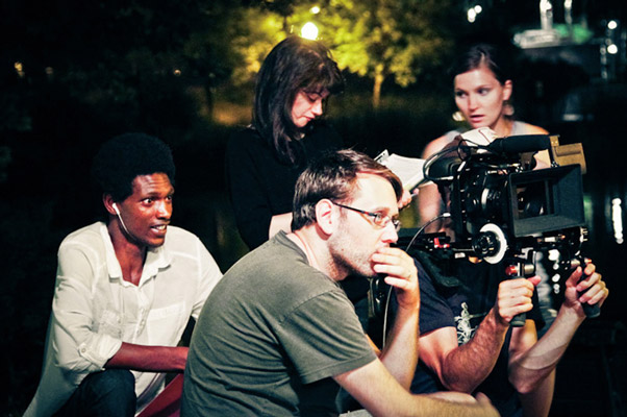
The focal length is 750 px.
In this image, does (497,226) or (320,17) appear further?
(320,17)

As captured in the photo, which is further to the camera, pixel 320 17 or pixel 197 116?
pixel 320 17

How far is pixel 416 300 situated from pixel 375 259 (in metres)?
0.23

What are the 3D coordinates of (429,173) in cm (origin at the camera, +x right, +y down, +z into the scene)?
(40, -12, 262)

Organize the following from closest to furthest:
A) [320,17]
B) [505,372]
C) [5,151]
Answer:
[505,372]
[5,151]
[320,17]

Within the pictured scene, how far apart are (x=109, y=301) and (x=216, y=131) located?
4957mm

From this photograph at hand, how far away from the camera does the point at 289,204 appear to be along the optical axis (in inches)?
127

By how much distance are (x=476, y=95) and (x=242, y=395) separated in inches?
80.8

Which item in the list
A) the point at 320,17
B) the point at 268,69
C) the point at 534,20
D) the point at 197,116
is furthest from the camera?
the point at 534,20

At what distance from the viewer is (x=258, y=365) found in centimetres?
205

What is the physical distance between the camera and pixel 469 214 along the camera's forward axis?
96.4 inches

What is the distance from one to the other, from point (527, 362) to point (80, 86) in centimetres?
431

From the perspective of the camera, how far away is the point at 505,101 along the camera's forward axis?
3617 millimetres

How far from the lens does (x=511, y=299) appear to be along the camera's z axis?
224 cm

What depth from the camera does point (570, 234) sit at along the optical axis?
245 cm

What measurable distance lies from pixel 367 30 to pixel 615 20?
10261mm

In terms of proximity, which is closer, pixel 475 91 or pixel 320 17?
pixel 475 91

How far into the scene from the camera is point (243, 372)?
6.77ft

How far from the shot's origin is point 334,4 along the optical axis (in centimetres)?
917

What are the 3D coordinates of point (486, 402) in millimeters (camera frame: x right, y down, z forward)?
(537, 601, 2328)

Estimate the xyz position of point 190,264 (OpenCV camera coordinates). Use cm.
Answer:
(-52, 23, 315)

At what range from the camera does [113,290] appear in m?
2.97

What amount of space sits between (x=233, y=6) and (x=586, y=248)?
466cm
